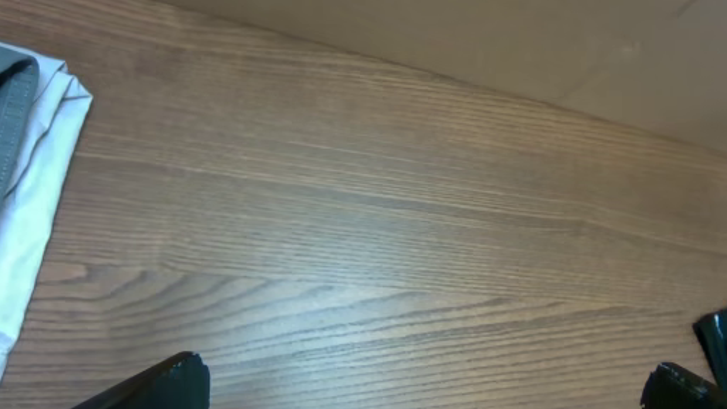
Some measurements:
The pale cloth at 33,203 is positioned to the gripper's left.
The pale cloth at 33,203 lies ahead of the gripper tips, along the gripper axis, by 229 mm.
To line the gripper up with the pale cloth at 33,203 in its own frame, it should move 288 mm to the left and 64 mm down.
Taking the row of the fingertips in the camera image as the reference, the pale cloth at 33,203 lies above it.
